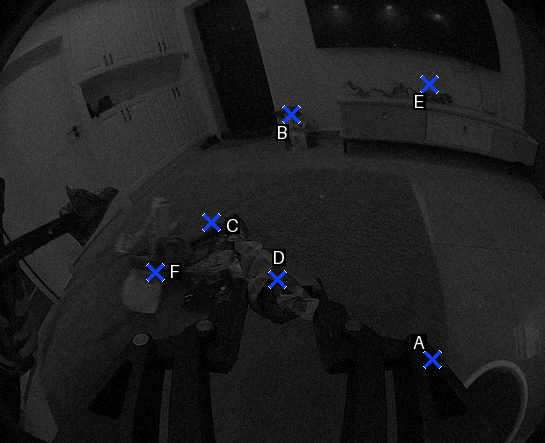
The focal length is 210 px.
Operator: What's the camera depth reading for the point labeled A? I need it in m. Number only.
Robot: 0.046
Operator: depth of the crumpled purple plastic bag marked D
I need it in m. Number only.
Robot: 0.101
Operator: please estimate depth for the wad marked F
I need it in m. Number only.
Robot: 0.232
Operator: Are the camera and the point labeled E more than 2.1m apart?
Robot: Nope
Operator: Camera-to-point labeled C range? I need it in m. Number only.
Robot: 0.317
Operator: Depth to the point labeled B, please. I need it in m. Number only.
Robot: 1.543
